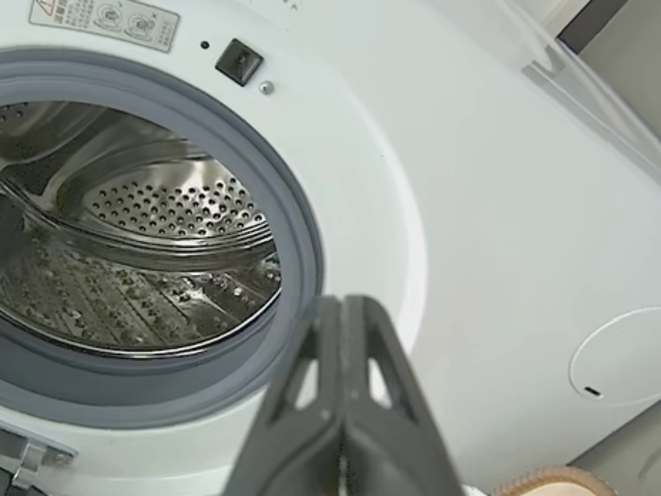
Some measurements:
The distance from the camera to the spot at x=188, y=194 exceeds that to the spot at x=442, y=287 by 40.5 centimetres.
The distance from the camera to the spot at x=3, y=247 is 83.6 centimetres.
Weighing the spot at x=54, y=428 against the spot at x=50, y=74 for camera distance, the nearer is the spot at x=50, y=74.
The distance between the lens and the spot at x=550, y=481 is 51.3 centimetres.
Seen from the camera, the spot at x=628, y=213 lies at a depth of 49.3 centimetres.
